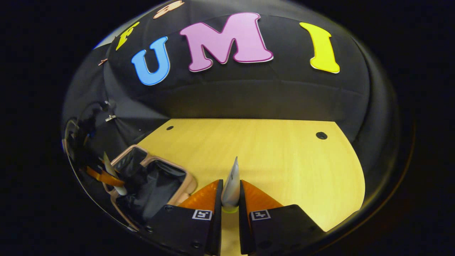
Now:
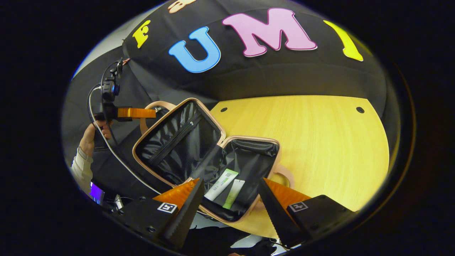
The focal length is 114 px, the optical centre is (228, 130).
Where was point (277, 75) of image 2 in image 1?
[222, 93]
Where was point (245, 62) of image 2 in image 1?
[190, 78]
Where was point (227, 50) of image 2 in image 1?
[176, 63]
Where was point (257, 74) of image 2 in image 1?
[201, 92]
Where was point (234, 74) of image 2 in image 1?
[180, 90]
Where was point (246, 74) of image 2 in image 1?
[190, 91]
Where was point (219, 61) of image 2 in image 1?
[167, 75]
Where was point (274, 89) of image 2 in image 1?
[220, 109]
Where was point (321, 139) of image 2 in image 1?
[256, 173]
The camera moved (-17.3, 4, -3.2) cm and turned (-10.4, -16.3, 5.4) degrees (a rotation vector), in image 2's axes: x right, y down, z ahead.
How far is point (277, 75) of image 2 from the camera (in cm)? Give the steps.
Match in image 1: (222, 93)
Lens distortion: too large to triangulate
Estimated depth ≈ 49.8 cm
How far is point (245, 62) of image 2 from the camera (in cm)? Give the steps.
Match in image 1: (190, 78)
Lens distortion: too large to triangulate
Estimated depth ≈ 50.1 cm
